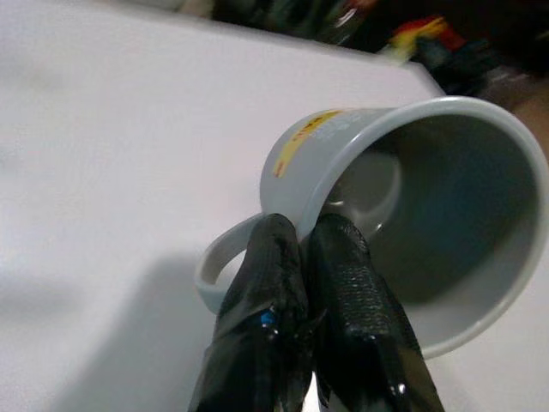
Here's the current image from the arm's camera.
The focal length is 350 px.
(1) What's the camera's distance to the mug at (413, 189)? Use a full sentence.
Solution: The z-distance from the camera to the mug at (413, 189) is 15.0 centimetres.
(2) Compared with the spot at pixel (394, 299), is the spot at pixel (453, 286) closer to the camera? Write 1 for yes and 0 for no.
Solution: 0
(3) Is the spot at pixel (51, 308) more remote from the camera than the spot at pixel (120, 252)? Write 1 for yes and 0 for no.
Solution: 0
